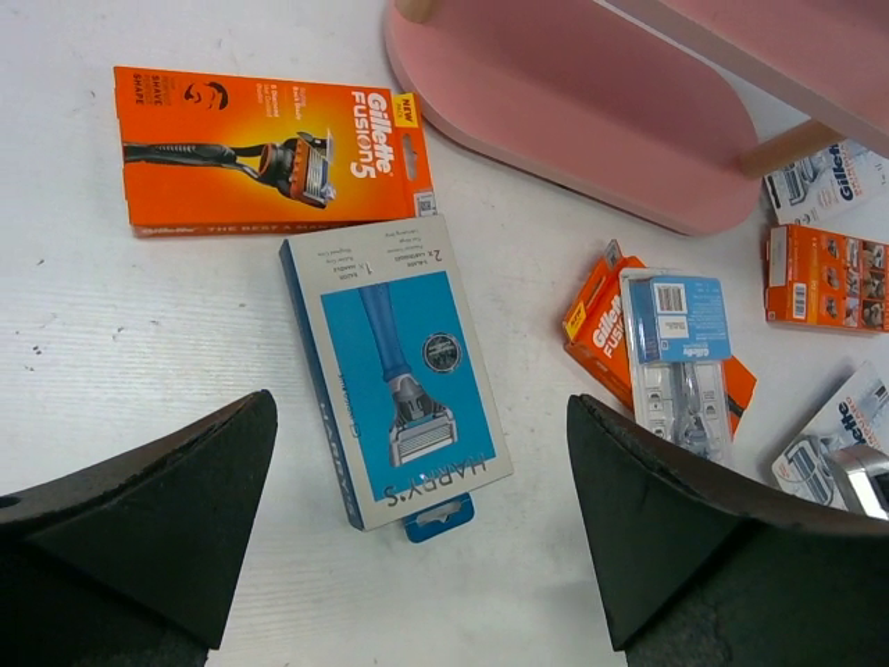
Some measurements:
- Swinging the camera to the right, is the orange pack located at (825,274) lost from view earlier or later than the middle of the current shot?
- later
- If you stood opposite the camera facing the lens, which side is the orange pack on, right or left?
- left
